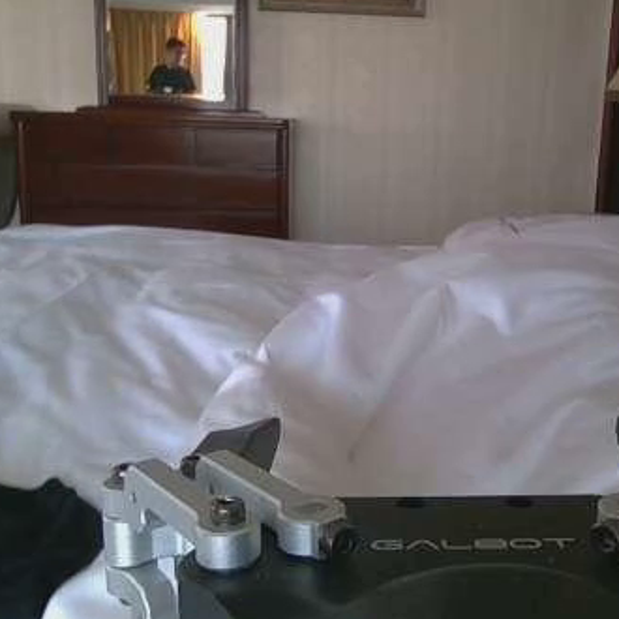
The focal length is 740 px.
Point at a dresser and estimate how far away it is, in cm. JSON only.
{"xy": [175, 167], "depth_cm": 318.2}
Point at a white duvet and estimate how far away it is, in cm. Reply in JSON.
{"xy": [471, 366], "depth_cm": 60.4}
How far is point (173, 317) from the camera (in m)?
1.072
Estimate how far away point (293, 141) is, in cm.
365.7
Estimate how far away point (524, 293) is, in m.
0.726
